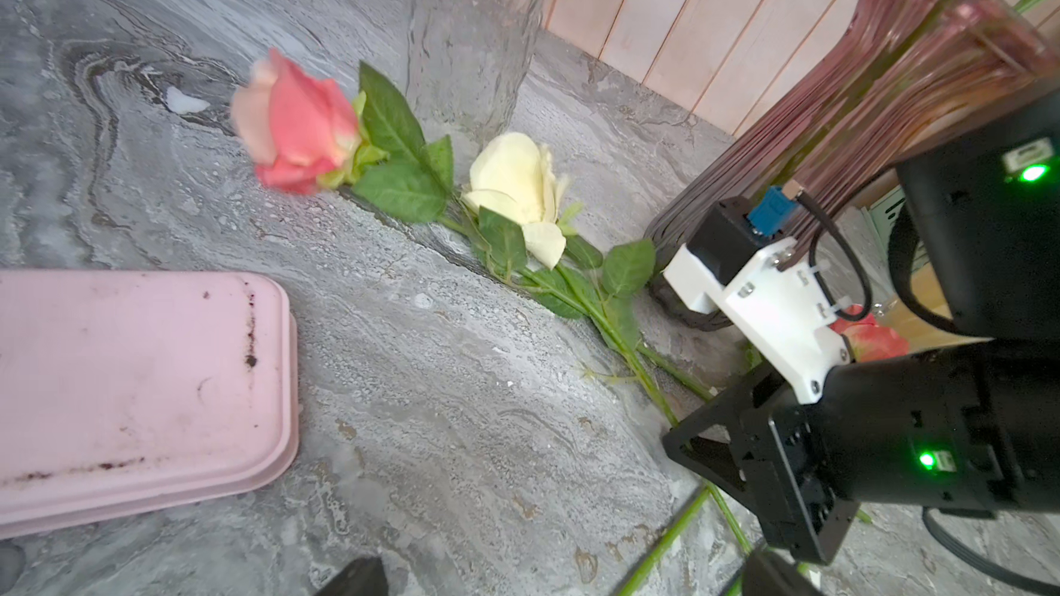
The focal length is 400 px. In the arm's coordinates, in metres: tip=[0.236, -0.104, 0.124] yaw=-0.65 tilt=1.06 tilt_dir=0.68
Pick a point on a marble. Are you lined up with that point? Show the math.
Marble: pixel (484, 468)
Going straight down, the gripper lands at: (466, 583)
Error right in the picture ≈ 0.003 m
Error up in the picture ≈ 0.050 m
Picture right, in the arm's axes = (cos(yaw), sin(yaw)) = (cos(-0.65), sin(-0.65)) = (0.796, -0.605)
Picture up, in the arm's axes = (-sin(yaw), cos(yaw)) = (0.605, 0.796)
Move = error right * picture right + error up * picture up = 0.003 * (0.796, -0.605) + 0.050 * (0.605, 0.796) = (0.033, 0.038) m
Goal = tip + move = (0.236, -0.104) + (0.033, 0.038) = (0.269, -0.066) m
Distance to move = sqrt(0.033^2 + 0.038^2) = 0.050 m
Lined up (within 0.02 m)? 0.050 >= 0.02, so no
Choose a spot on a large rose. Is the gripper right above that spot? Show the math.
Large rose: pixel (292, 116)
Going straight down, the gripper lands at: (466, 583)
Error right in the picture ≈ -0.120 m
Error up in the picture ≈ 0.185 m
Picture right, in the arm's axes = (cos(yaw), sin(yaw)) = (cos(-0.65), sin(-0.65)) = (0.796, -0.605)
Picture up, in the arm's axes = (-sin(yaw), cos(yaw)) = (0.605, 0.796)
Move = error right * picture right + error up * picture up = -0.120 * (0.796, -0.605) + 0.185 * (0.605, 0.796) = (0.016, 0.220) m
Goal = tip + move = (0.236, -0.104) + (0.016, 0.220) = (0.252, 0.116) m
Distance to move = sqrt(0.016^2 + 0.220^2) = 0.221 m
Lined up (within 0.02 m)? 0.221 >= 0.02, so no
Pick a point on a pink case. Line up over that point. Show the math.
Pink case: pixel (149, 398)
Going straight down, the gripper lands at: (466, 583)
Error right in the picture ≈ -0.131 m
Error up in the picture ≈ 0.055 m
Picture right, in the arm's axes = (cos(yaw), sin(yaw)) = (cos(-0.65), sin(-0.65)) = (0.796, -0.605)
Picture up, in the arm's axes = (-sin(yaw), cos(yaw)) = (0.605, 0.796)
Move = error right * picture right + error up * picture up = -0.131 * (0.796, -0.605) + 0.055 * (0.605, 0.796) = (-0.071, 0.123) m
Goal = tip + move = (0.236, -0.104) + (-0.071, 0.123) = (0.165, 0.019) m
Distance to move = sqrt((-0.071)^2 + 0.123^2) = 0.142 m
Lined up before the move (within 0.02 m)? 0.142 >= 0.02, so no
